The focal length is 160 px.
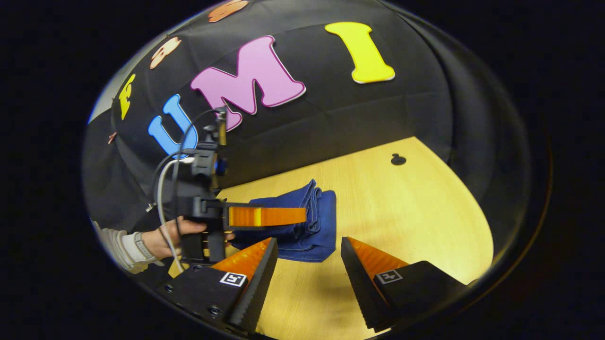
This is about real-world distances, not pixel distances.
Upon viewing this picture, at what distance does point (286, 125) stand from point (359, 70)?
1.140 ft

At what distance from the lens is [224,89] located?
426mm

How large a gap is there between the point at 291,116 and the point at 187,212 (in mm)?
468

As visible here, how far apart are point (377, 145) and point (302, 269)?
1.810 feet

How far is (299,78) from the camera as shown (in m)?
0.401

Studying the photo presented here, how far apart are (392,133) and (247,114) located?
0.558 metres

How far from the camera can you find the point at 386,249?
0.766 feet

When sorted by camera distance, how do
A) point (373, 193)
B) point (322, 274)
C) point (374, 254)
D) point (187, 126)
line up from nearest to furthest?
point (374, 254)
point (322, 274)
point (373, 193)
point (187, 126)

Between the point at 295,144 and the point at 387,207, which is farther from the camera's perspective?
the point at 295,144

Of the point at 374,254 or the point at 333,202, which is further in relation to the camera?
the point at 333,202

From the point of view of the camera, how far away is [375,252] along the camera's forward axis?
0.101m

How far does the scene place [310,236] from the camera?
317 millimetres

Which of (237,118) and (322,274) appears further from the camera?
(237,118)

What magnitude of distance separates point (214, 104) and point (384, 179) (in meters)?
0.682

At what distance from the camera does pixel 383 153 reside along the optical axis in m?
0.498

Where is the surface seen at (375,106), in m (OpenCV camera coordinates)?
(0.253, -0.270, 0.438)

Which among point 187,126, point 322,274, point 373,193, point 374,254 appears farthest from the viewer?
point 187,126

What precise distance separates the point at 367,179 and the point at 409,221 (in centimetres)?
20.8

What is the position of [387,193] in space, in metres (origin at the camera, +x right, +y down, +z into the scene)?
(0.222, 0.059, 0.353)

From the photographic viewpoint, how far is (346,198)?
0.411 metres

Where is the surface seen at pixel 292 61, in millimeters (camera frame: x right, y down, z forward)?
(-36, -412, 357)

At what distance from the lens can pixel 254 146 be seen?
1.979 ft

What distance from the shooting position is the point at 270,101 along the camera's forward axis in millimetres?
463
